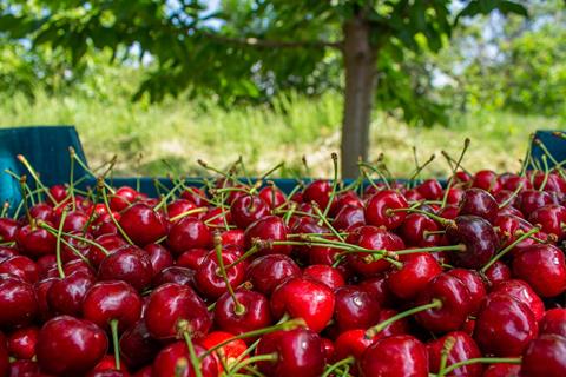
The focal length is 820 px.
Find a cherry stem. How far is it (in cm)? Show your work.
Pixel: (257, 333)
Edge pixels: (201, 356), (303, 319)
Apparent size = √((303 - 201)² + (356 - 319)²) = 109 px
Actual size ≈ 4.0 cm
Distance from the camera = focal length × actual size / apparent size = 820 × 4.0 / 109 = 30.1 cm
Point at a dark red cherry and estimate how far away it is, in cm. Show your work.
Pixel: (176, 312)
Edge pixels: (145, 309), (210, 317)
Apparent size = √((210 - 145)² + (317 - 309)²) = 65 px
Actual size ≈ 2.6 cm
Distance from the camera = focal length × actual size / apparent size = 820 × 2.6 / 65 = 32.8 cm
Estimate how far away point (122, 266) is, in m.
0.350
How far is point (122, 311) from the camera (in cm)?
33.3
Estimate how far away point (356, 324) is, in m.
0.340
